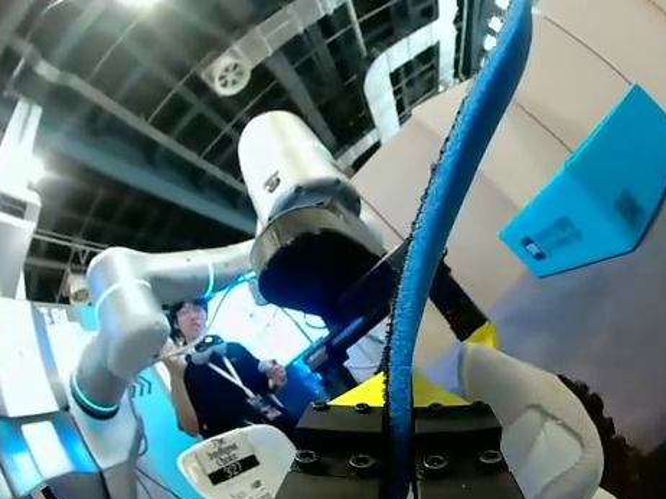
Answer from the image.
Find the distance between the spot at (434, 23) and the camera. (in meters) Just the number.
4.214
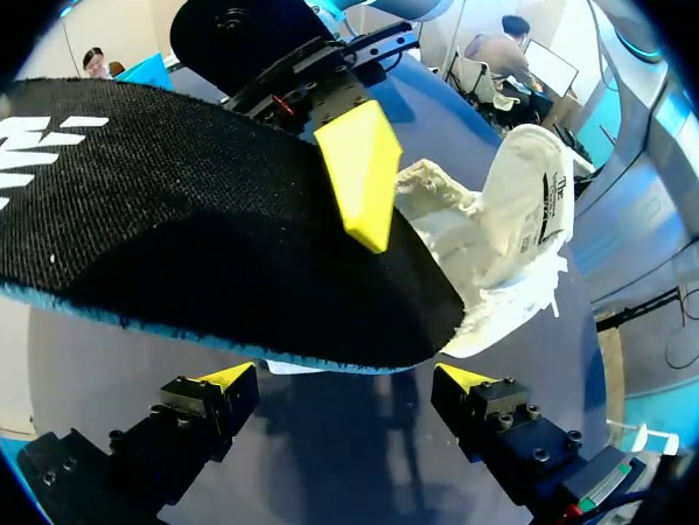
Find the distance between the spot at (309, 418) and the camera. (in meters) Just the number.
0.162
